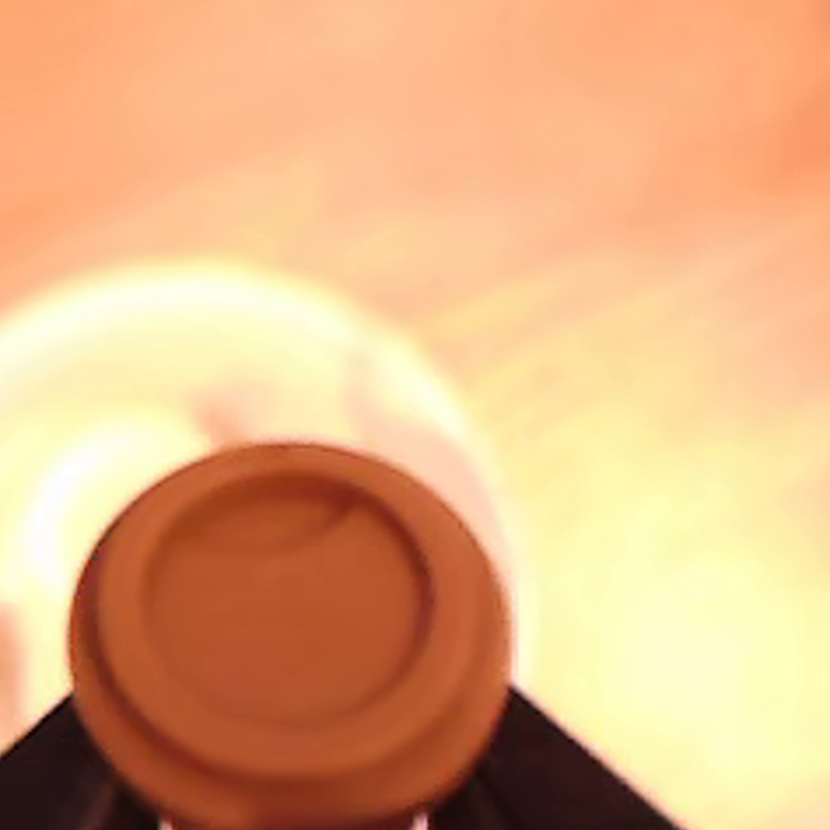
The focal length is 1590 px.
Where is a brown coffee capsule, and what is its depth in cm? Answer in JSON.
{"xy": [292, 639], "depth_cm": 9.4}
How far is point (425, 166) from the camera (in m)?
0.27
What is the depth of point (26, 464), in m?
0.24
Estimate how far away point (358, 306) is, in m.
0.27
